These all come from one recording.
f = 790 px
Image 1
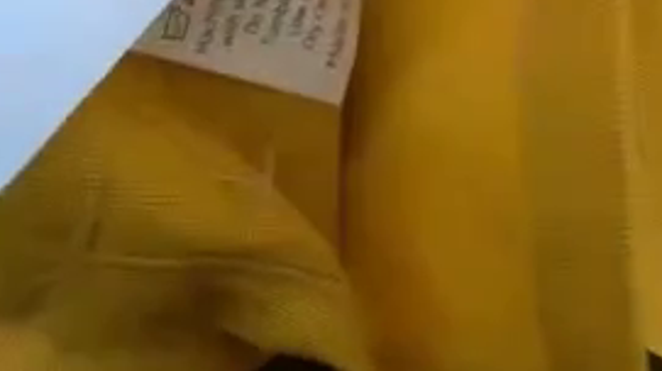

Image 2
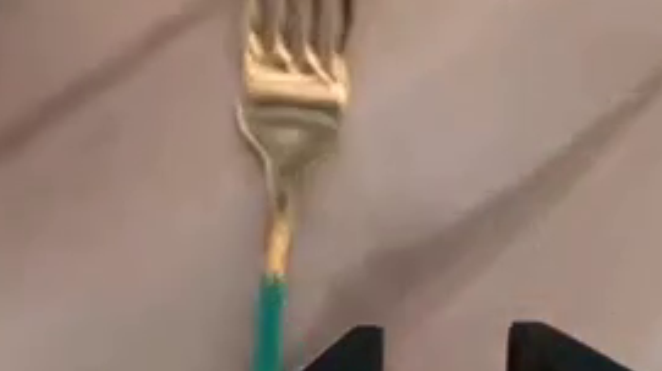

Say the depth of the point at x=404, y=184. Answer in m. approx. 0.19 meters
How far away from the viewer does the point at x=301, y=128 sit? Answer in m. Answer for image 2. approx. 0.19 meters
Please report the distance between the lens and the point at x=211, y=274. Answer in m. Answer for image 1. approx. 0.10 meters
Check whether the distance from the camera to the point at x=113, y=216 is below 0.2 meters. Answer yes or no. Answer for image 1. yes
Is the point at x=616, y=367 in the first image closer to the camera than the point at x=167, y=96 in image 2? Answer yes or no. yes
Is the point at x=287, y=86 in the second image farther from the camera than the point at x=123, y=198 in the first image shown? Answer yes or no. yes
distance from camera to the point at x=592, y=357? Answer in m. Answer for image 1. approx. 0.09 meters
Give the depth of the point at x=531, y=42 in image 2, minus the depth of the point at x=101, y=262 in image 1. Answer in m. 0.10 meters
